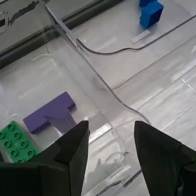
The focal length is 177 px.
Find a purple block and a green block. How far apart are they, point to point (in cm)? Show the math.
Purple block: pixel (48, 111), depth ≈ 25.7 cm
Green block: pixel (15, 142), depth ≈ 23.7 cm
Difference across the image ≈ 5.7 cm
Depth difference = 25.7 − 23.7 = 2.0 cm
Total distance = √(difference across the image² + depth difference²) = √(5.7² + 2.0²) = 6.0 cm
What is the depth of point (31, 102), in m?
0.286
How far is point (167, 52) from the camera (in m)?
0.302
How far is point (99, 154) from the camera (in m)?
0.247
